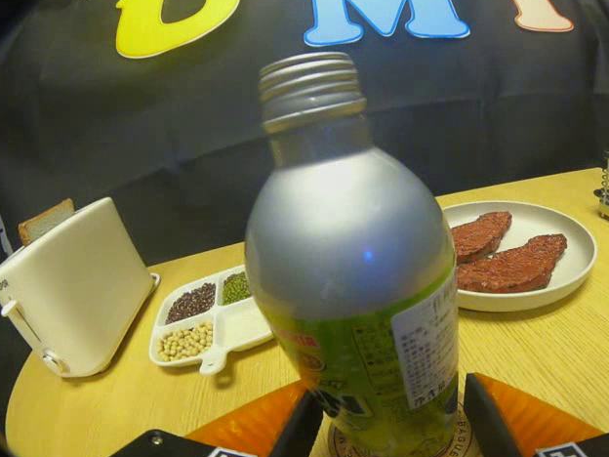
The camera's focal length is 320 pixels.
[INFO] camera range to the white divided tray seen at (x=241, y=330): 25.4 cm.
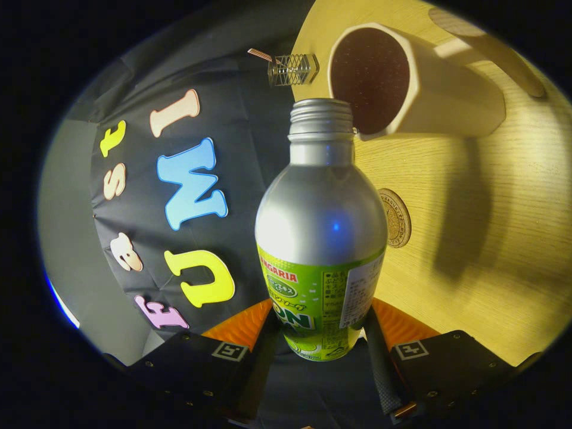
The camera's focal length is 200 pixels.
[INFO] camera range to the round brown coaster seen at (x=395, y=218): 22.7 cm.
